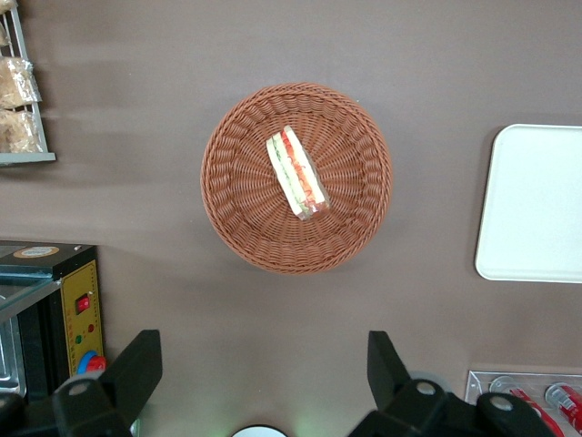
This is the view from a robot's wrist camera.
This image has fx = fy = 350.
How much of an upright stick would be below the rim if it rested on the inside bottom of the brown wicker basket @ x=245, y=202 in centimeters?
Around 5 cm.

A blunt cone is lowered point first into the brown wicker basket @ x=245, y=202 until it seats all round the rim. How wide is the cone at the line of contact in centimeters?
Around 27 cm.

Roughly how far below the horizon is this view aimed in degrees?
Around 78 degrees.

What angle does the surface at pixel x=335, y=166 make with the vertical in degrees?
Around 89 degrees.

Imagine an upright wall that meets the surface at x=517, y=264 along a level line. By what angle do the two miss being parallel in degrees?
Around 88 degrees.

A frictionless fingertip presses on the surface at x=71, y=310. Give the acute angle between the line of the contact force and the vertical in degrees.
Around 90 degrees.

